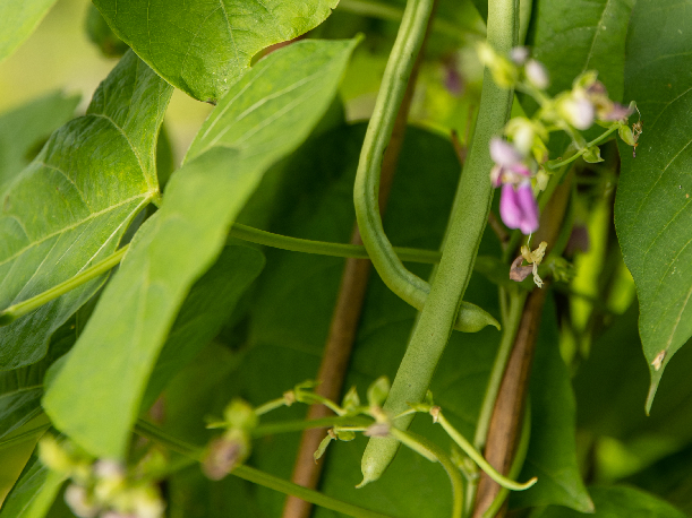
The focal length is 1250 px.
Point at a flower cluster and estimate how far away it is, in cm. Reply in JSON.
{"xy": [537, 129], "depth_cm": 28.1}
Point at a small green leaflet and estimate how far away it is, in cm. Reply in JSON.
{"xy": [187, 240], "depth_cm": 26.2}
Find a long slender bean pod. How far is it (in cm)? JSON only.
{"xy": [475, 160], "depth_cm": 33.9}
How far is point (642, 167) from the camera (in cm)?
34.1
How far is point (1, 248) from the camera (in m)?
0.384
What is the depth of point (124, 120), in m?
0.382
